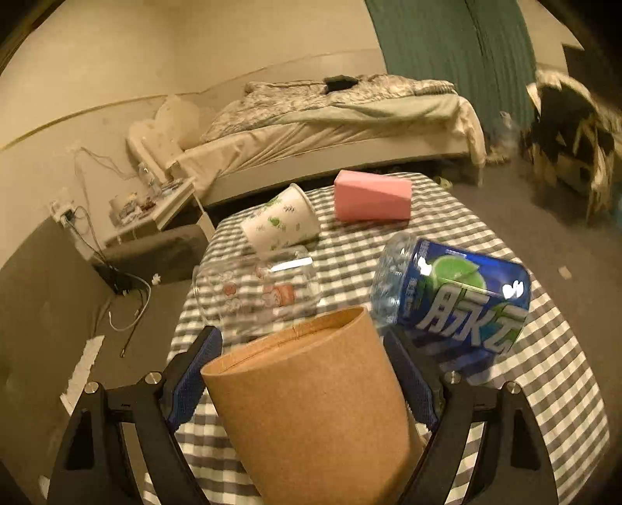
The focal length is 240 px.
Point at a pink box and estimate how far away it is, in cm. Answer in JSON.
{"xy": [364, 197], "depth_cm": 27.6}
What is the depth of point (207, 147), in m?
1.218
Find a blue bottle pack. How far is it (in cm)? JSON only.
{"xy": [450, 291], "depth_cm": 12.2}
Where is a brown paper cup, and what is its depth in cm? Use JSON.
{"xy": [310, 404], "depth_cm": 6.0}
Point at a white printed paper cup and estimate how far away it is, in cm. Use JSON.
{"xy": [286, 222], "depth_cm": 26.3}
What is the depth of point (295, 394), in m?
0.060
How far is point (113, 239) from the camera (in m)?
0.870
